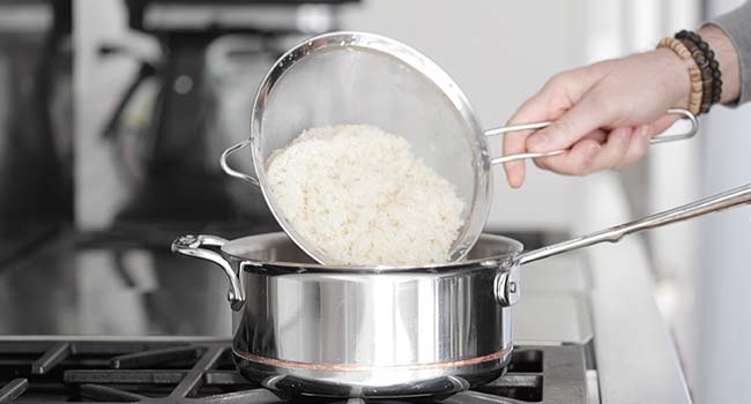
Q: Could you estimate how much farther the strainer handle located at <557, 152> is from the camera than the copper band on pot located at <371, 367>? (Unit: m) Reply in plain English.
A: About 0.24m further away.
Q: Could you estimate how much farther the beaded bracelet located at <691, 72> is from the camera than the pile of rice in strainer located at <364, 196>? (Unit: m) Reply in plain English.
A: About 0.20m further away.
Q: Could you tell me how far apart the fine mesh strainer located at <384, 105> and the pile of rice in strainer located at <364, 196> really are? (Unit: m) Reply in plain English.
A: Approximately 0.14m.
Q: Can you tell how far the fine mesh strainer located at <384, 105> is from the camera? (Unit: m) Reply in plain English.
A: 1.46m.
